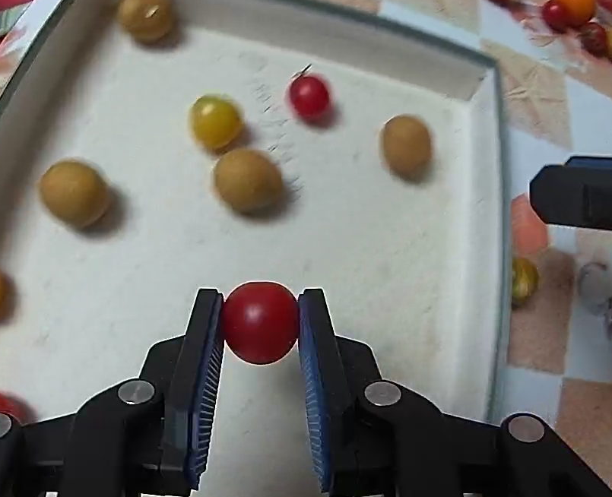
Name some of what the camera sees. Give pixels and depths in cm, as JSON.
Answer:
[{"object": "red cherry tomato", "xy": [259, 321], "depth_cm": 11.3}, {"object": "white tray", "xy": [495, 194], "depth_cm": 18.5}]

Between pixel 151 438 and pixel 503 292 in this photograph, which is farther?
pixel 503 292

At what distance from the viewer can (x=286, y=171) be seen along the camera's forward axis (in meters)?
0.198

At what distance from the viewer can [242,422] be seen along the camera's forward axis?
0.164 metres

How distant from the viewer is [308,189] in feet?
0.647

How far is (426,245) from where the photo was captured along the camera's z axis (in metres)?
0.201

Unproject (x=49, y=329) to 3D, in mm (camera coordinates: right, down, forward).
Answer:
(-97, 34, 159)

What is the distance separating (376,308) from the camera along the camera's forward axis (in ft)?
0.617

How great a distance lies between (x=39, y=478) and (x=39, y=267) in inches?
4.72

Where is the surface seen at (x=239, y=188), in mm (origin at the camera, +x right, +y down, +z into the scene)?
(-25, -22, 170)

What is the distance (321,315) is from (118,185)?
115 millimetres

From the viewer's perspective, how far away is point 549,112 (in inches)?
9.74

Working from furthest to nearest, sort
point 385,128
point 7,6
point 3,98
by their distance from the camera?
point 7,6, point 385,128, point 3,98

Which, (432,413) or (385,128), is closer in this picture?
(432,413)

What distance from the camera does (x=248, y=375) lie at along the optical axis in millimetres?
170

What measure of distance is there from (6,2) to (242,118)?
17.50 inches

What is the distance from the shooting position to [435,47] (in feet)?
0.670

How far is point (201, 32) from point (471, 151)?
0.148 metres
